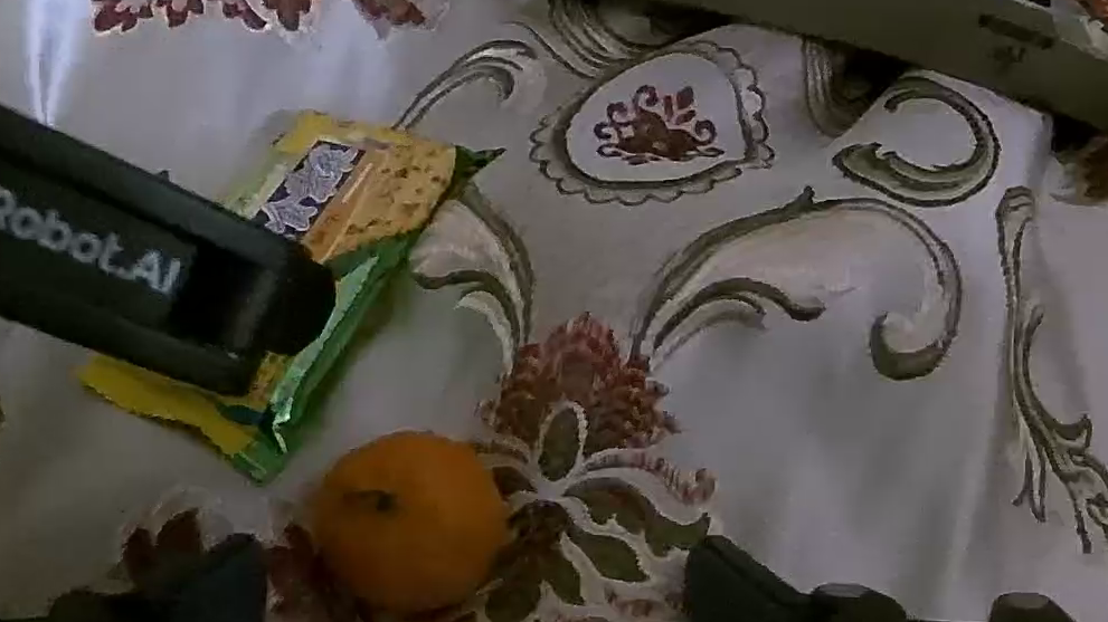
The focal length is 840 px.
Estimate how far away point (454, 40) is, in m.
0.273
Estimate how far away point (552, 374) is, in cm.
18.1
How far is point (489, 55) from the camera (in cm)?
26.8
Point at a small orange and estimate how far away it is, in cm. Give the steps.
Pixel: (412, 520)
Endpoints: (333, 574), (492, 473)
Size in the image = √((492 - 333)² + (574 - 473)²) = 188 px
Actual size ≈ 3.7 cm
Distance = focal length × actual size / size in the image = 840 × 3.7 / 188 = 16.5 cm
